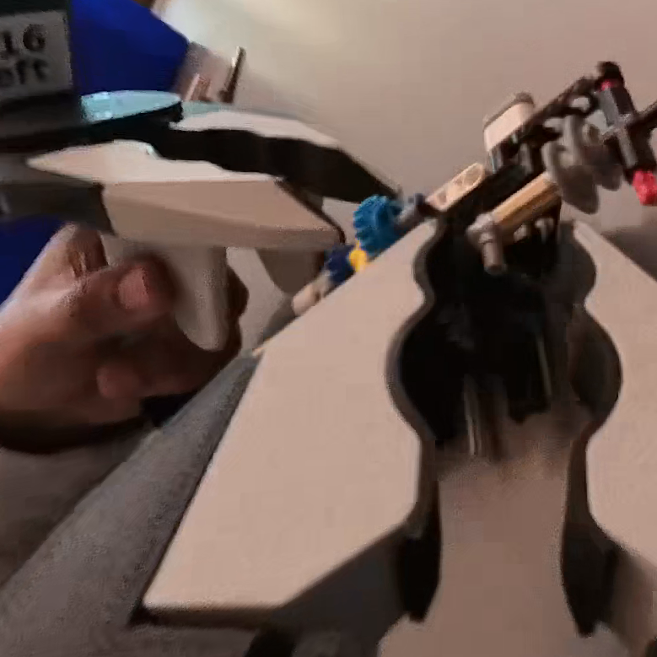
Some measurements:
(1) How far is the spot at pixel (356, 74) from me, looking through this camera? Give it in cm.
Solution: About 33.6 centimetres.
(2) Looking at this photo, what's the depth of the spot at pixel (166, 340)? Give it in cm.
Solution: Approximately 26.5 centimetres.
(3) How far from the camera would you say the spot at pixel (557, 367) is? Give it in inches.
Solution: It's roughly 6.7 inches from the lens.
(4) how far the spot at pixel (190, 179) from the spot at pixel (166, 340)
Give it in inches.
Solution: ~3.5 inches
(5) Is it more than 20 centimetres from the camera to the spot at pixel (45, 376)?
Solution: yes
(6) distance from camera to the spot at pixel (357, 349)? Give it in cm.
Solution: I'd estimate 9.8 centimetres.
